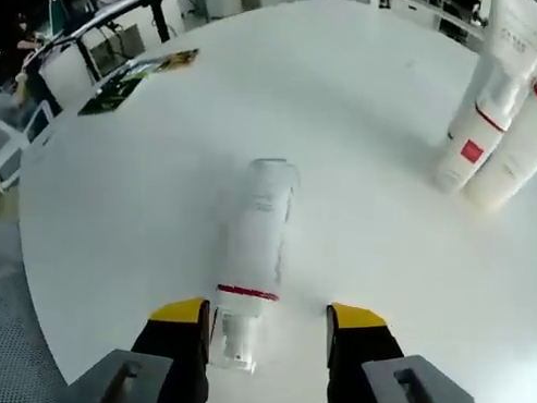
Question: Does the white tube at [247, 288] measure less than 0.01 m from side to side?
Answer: No

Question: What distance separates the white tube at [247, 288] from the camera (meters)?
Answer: 0.106 m

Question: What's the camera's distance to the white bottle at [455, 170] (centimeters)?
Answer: 12.8 cm

